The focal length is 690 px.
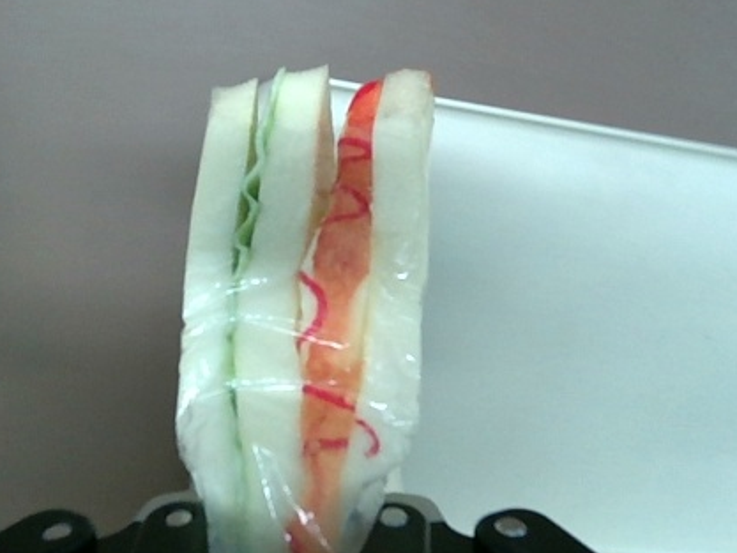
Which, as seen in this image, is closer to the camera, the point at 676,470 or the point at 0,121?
the point at 0,121

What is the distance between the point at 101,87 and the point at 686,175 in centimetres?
30.7

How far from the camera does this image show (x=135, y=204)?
0.348 metres

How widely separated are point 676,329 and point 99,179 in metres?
0.326

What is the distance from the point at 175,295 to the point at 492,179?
17.9 centimetres

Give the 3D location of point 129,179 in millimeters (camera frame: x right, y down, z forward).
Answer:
(-121, -50, 343)

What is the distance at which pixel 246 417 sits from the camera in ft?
0.380

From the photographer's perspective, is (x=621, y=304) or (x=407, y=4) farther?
(x=621, y=304)

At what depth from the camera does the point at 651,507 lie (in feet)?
1.423

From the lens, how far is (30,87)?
32.5 cm

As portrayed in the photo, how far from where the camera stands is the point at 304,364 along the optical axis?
0.118 metres

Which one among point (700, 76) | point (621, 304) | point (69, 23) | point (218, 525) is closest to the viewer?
point (218, 525)

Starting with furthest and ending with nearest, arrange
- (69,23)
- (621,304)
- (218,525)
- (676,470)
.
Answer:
(676,470), (621,304), (69,23), (218,525)

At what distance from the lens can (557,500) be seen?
0.426 metres

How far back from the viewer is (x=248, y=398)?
11.7 centimetres

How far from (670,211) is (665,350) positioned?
83 mm

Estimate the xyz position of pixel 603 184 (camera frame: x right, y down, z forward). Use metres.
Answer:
(0.125, -0.049, 0.366)

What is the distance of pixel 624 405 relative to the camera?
40.9 cm

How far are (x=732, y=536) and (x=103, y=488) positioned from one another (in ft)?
1.277

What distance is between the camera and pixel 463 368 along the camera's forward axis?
392 millimetres

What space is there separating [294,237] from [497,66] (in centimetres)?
25.0

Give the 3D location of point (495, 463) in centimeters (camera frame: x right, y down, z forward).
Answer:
(7.5, 11.1, 41.4)

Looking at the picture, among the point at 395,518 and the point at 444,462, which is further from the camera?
the point at 444,462
